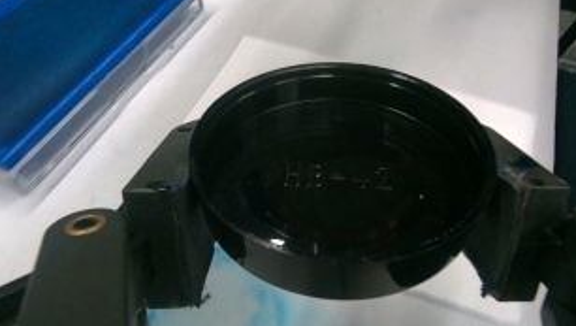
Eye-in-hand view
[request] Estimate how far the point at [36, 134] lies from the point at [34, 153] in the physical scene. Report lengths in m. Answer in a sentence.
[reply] In the real scene, the point at [34, 153] and the point at [36, 134] are separated by 0.008 m, point to point.
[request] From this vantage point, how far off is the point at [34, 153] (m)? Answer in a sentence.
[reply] The point at [34, 153] is at a depth of 0.166 m.
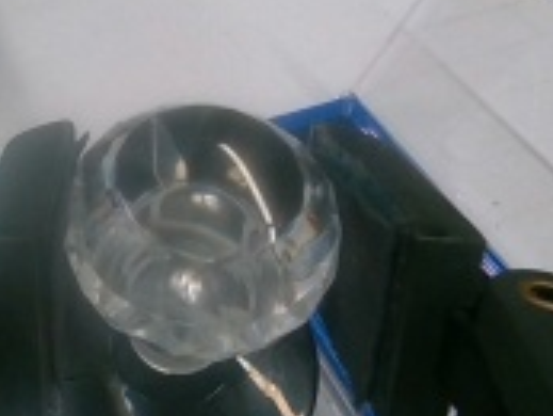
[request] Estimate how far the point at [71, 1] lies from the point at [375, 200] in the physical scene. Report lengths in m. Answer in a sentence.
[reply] In the real scene, the point at [375, 200] and the point at [71, 1] are separated by 0.319 m, point to point.
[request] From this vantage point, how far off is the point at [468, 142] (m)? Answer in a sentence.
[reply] The point at [468, 142] is at a depth of 0.300 m.
